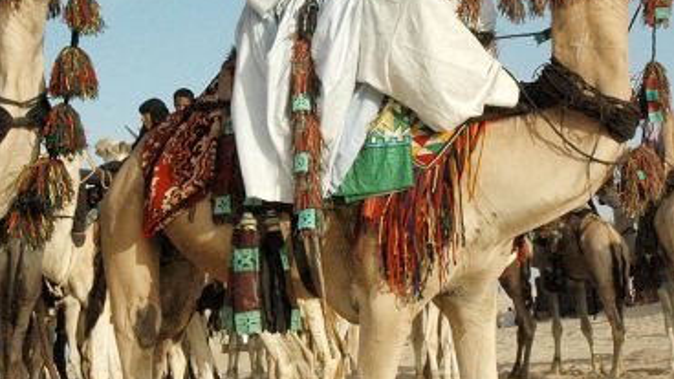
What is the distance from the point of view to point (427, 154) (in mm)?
5256

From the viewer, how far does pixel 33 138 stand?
5.86 m

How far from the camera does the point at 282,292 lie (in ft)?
18.7

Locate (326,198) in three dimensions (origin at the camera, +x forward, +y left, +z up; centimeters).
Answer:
(524, 4, -4)

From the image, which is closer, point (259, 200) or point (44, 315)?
point (259, 200)

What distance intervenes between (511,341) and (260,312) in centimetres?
2689

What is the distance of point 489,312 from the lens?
5.61 meters

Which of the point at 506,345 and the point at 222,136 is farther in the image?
the point at 506,345

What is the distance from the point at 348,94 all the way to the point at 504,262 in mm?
1002

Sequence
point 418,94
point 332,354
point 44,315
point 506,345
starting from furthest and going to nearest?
1. point 506,345
2. point 44,315
3. point 332,354
4. point 418,94

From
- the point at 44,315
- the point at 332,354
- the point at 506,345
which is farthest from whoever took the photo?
the point at 506,345

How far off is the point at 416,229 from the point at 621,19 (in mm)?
1198

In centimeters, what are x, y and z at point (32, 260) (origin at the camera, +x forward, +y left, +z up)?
(1401, 333, -78)

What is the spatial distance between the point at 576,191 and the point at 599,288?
12991mm

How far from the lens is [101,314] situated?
1280 centimetres

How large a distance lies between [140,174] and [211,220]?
21.2 inches

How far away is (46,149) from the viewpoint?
19.2 ft

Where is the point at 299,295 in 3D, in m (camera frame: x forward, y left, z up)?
(5.77, 0.17, -0.47)

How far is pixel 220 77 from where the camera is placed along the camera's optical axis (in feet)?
19.2

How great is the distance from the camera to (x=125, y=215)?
20.2ft

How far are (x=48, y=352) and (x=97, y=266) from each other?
3.47 m

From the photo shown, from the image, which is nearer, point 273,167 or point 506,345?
point 273,167

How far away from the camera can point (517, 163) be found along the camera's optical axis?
530 centimetres
